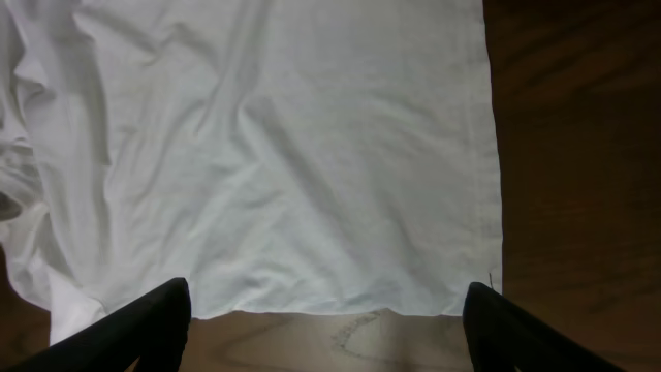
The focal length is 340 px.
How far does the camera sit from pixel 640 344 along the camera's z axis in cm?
27.3

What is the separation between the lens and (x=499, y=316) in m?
0.08

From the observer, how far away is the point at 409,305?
1.023 ft

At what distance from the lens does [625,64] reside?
0.799 feet

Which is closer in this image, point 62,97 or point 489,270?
point 489,270

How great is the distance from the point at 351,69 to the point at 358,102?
1.13 inches

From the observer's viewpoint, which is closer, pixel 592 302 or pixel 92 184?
pixel 592 302

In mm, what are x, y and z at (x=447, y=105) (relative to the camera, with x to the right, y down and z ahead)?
(99, -65, 276)

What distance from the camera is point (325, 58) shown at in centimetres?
29.1

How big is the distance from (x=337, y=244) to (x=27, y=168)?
375mm

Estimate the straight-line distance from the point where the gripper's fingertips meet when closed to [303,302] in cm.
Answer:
25.6

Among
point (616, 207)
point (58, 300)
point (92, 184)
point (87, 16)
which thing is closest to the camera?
point (616, 207)

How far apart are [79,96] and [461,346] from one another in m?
0.46

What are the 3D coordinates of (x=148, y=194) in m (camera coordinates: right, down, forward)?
(-0.191, 0.011, 0.356)

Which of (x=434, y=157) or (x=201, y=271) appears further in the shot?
(x=201, y=271)

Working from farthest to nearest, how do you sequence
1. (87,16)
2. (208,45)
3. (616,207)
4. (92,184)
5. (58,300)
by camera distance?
(58,300) → (92,184) → (87,16) → (208,45) → (616,207)

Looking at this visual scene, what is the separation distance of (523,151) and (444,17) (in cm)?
12.5

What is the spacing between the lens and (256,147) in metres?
0.32

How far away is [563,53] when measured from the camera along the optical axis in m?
0.25

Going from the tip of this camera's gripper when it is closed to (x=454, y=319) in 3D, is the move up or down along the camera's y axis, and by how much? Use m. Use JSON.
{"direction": "down", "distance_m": 0.089}

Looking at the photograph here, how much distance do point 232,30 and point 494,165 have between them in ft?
0.85

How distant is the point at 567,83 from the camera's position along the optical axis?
0.25 meters

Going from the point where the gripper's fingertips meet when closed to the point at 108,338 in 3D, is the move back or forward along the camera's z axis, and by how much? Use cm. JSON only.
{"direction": "back", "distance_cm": 3.3}

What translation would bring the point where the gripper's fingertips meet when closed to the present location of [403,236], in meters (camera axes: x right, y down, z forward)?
(0.069, 0.012, 0.207)

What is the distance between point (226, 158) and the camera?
1.079 ft

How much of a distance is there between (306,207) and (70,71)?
0.29 m

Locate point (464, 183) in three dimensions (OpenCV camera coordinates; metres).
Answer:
(0.116, -0.001, 0.283)
